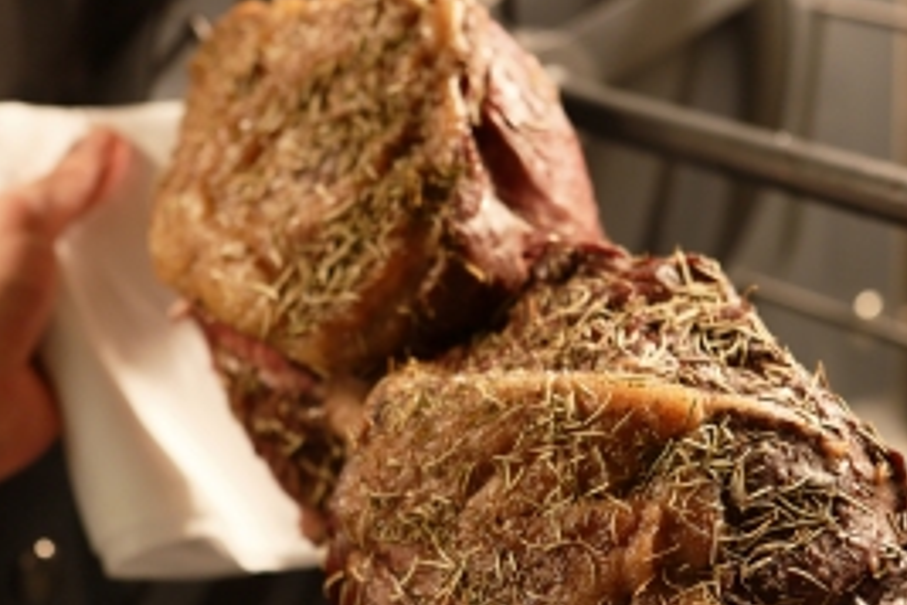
Input: Tell me the distance from the viewpoint to the point at (8, 161).
[A] 172.5 cm [B] 103.2 cm
Output: [B] 103.2 cm
Input: How much more distant than the herb-crusted roast beef at pixel (616, 542) is the white kitchen towel at pixel (137, 372)?
[A] 28.5 cm [B] 17.1 cm
Output: [A] 28.5 cm
Input: What distance separates the point at (1, 521) from the camera?
[A] 1111.0 cm [B] 111.0 cm [C] 515.5 cm [D] 239.2 cm
Output: [B] 111.0 cm
Input: what depth is the point at (195, 480) at
[A] 48.8 cm [B] 100.9 cm
Output: [B] 100.9 cm
Input: How far apart are the white kitchen towel at pixel (137, 372) and the herb-crusted roast beef at pixel (616, 542) in real space, point to point?
[A] 17.9 cm [B] 32.4 cm [C] 105.4 cm [D] 58.4 cm
Output: [B] 32.4 cm
Input: Measure the straight-line distance from the point at (195, 480) to the point at (8, 161).
[A] 12.8 cm [B] 6.6 cm [C] 24.8 cm
Output: [A] 12.8 cm
